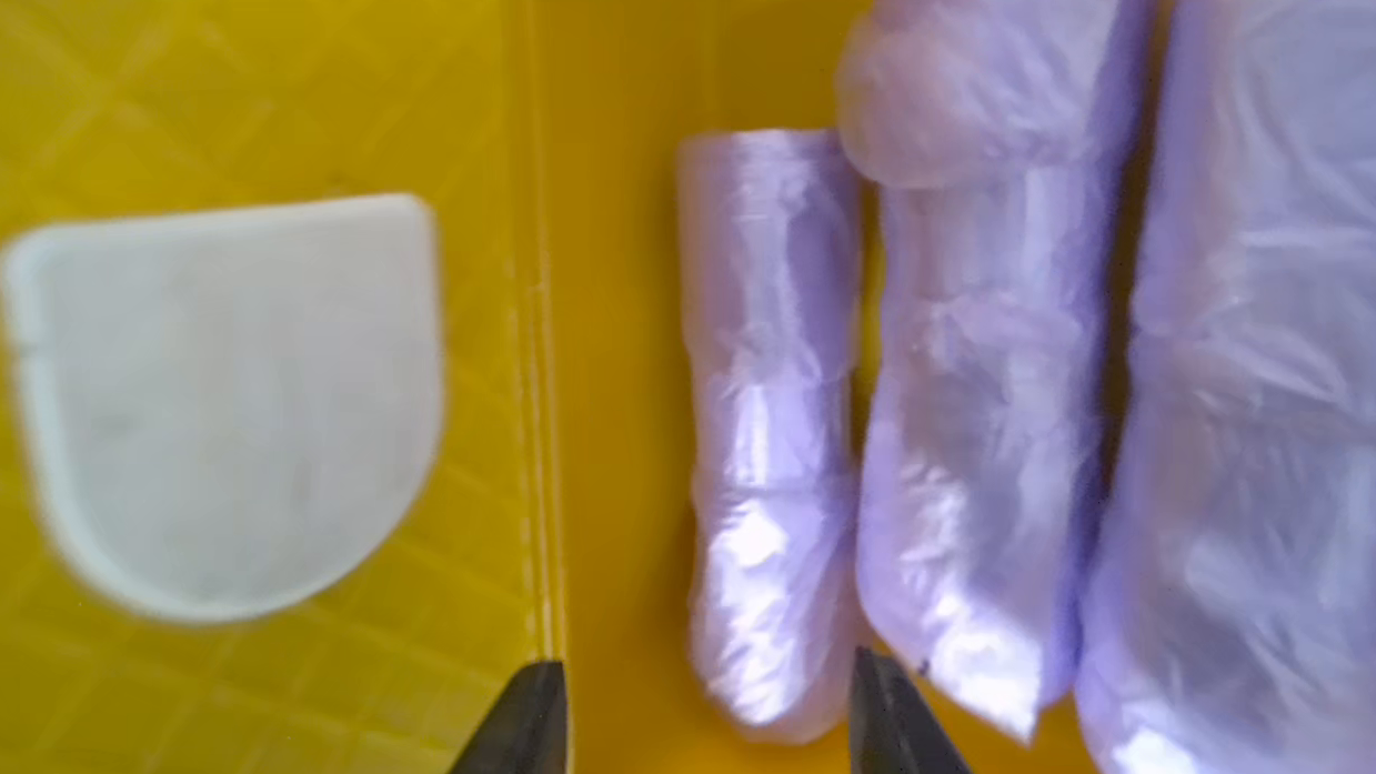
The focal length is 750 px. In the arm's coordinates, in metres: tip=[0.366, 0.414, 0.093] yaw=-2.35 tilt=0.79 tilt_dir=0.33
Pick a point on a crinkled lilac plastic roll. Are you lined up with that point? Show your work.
Crinkled lilac plastic roll: pixel (1342, 302)
Where the gripper would land, going straight down: (859, 589)
Offset right in the image ≈ 0.055 m
Offset up in the image ≈ 0.051 m
Image right, in the arm's axes = (cos(yaw), sin(yaw)) = (cos(-2.35), sin(-2.35)) = (-0.703, -0.711)
Image up, in the arm's axes = (-sin(yaw), cos(yaw)) = (0.711, -0.703)
Move = offset right × image right + offset up × image up = 0.055 × (-0.703, -0.711) + 0.051 × (0.711, -0.703) = (-0.002, -0.075) m
Goal = tip + move = (0.366, 0.414) + (-0.002, -0.075) = (0.364, 0.339) m
Length of the move = √((-0.002)² + (-0.075)²) = 0.075 m
Lined up (within 0.02 m)? 0.075 ≥ 0.02, so no
